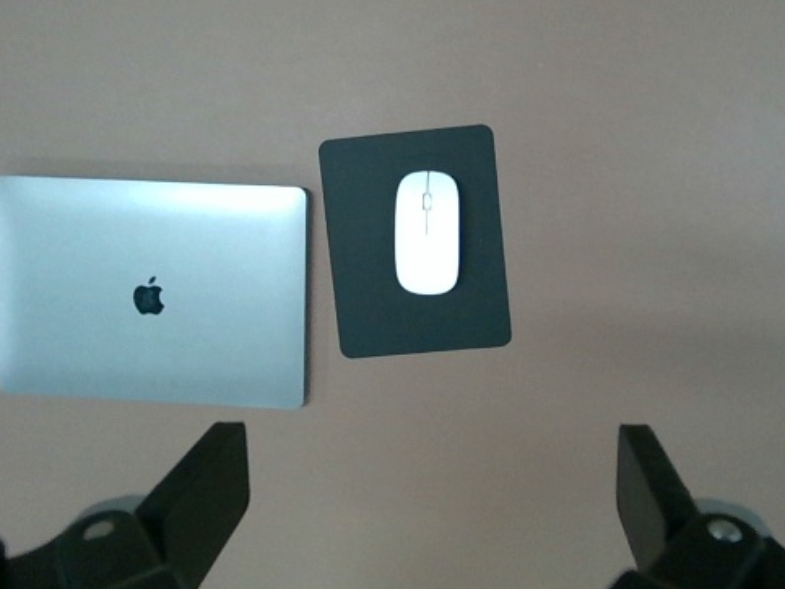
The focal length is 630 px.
Does the mouse fit in 4 inches of space side to side? Return a boolean. True
What's the z-distance of the silver laptop from the camera? About 23.3 inches
How much length does the mouse have? About 4.4 inches
How far away from the viewer does the mouse sit? About 22.4 inches
